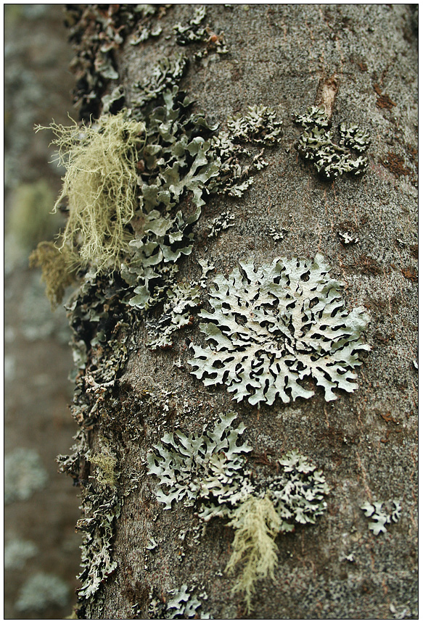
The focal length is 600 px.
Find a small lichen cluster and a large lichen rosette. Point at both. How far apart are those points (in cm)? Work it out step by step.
Small lichen cluster: at (239, 493), depth ≈ 26.3 cm
Large lichen rosette: at (280, 333), depth ≈ 28.1 cm
Offset across the image ≈ 7.2 cm
Depth offset = 28.1 − 26.3 = 1.8 cm
Total distance = √(offset across the image² + depth offset²) = √(7.2² + 1.8²) = 7.4 cm
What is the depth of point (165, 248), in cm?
31.3
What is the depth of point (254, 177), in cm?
30.8
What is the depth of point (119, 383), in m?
0.312
